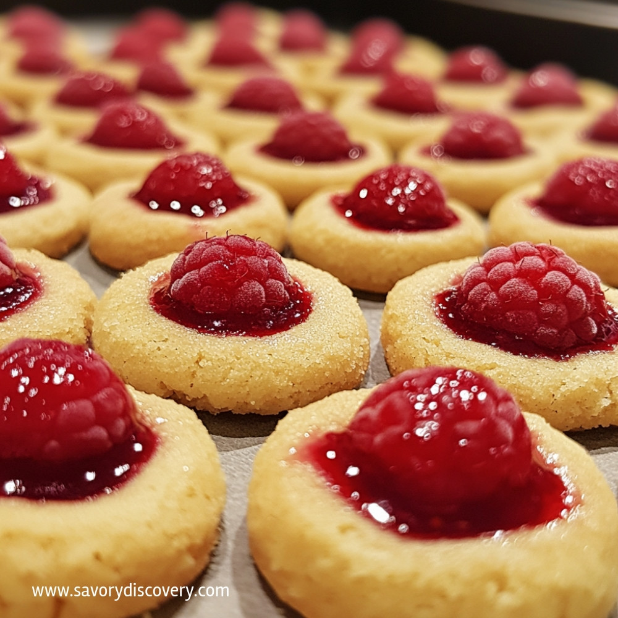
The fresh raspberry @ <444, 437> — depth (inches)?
It's 5.1 in away.
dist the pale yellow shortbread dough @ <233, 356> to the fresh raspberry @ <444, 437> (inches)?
Close to 1.6 in.
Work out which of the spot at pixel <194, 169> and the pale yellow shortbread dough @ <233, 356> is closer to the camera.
That would be the pale yellow shortbread dough @ <233, 356>.
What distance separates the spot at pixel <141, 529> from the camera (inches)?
Looks like 5.1 in.
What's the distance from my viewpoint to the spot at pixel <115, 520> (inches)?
The depth is 5.0 in.
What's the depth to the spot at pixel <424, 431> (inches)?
Depth: 5.1 in.
